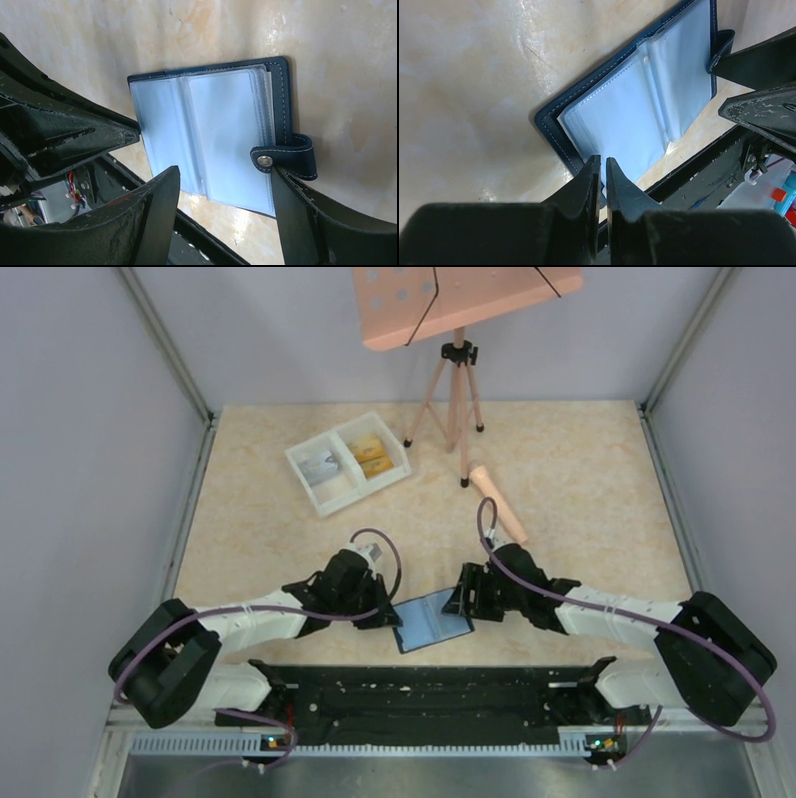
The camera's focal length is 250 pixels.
the card holder at pixel (218,112) lateral displacement from the jaws: Left by 0.5 centimeters
fingertip approach offset of the card holder at pixel (218,112): 3.6 centimeters
